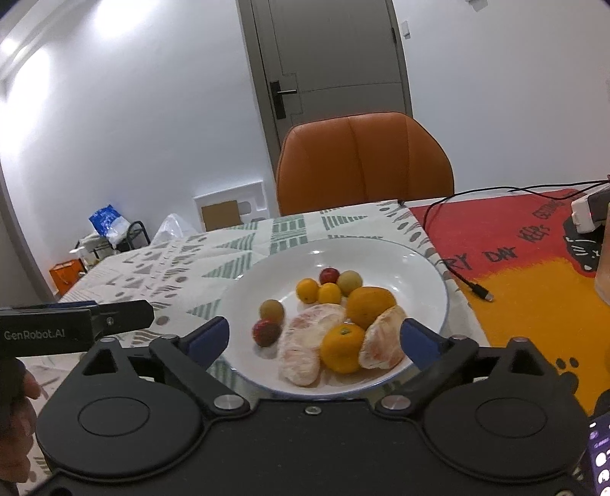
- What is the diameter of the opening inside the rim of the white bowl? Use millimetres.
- 191 mm
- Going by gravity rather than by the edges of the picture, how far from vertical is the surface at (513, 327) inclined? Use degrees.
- 90 degrees
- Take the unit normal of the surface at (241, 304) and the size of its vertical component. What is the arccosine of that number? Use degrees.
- 42 degrees
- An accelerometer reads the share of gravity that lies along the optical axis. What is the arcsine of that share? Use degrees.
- 28 degrees
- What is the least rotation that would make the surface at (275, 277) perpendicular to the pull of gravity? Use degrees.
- 41 degrees
